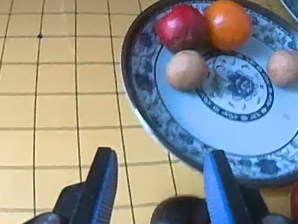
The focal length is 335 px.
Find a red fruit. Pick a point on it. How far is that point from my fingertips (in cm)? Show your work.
Where the fingertips would meet: at (160, 157), depth ≈ 13.1 cm
Red fruit: at (181, 27), depth ≈ 18.4 cm
Ahead = object depth - fingertip depth = 18.4 - 13.1 = 5.3 cm
Right of the fingertips ≈ 1.2 cm
Down from the fingertips ≈ -5.8 cm
Distance = √(ahead² + right² + down²) = √(5.3² + 1.2² + (-5.8)²) = 7.9 cm
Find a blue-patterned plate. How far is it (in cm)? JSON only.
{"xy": [288, 121], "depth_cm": 18.7}
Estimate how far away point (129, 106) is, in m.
0.176
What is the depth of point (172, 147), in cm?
15.0
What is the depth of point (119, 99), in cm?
17.7
